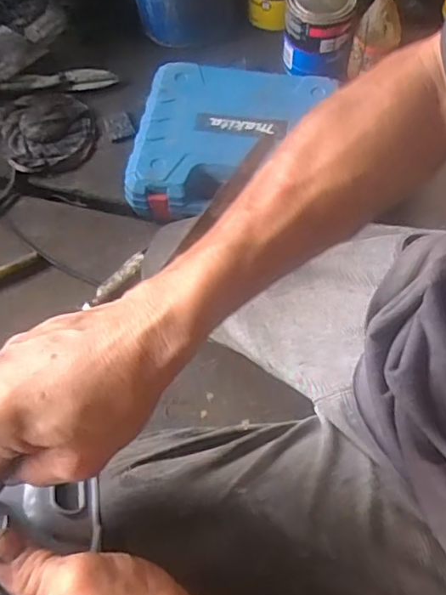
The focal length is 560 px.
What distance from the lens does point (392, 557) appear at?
333 millimetres

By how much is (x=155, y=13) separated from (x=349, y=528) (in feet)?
2.545

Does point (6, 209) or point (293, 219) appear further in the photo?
point (6, 209)

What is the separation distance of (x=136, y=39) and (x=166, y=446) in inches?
30.12

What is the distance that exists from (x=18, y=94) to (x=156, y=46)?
0.233 metres

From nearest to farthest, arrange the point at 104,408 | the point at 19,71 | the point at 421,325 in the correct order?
1. the point at 104,408
2. the point at 421,325
3. the point at 19,71

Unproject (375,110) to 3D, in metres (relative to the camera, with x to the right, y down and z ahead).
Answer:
(0.084, -0.103, 0.301)

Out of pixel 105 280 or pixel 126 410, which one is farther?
pixel 105 280

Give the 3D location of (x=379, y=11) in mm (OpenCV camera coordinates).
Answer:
(210, -383, 723)

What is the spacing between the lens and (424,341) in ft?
1.333

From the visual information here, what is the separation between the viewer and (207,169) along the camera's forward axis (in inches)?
28.35

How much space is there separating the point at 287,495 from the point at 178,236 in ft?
1.189

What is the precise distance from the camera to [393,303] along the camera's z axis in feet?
1.409

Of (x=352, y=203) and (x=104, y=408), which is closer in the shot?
(x=104, y=408)

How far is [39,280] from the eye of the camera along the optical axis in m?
0.743

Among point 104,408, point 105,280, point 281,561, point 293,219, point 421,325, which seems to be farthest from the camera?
point 105,280

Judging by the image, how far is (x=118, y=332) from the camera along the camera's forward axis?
27.2cm

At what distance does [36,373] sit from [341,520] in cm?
20.3

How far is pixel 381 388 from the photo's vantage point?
0.387m

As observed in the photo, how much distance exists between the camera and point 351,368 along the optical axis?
0.433 metres

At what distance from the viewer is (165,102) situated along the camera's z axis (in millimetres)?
751

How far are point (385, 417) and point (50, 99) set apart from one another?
703 millimetres

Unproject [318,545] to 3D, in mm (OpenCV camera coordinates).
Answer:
(56, 143, 333)
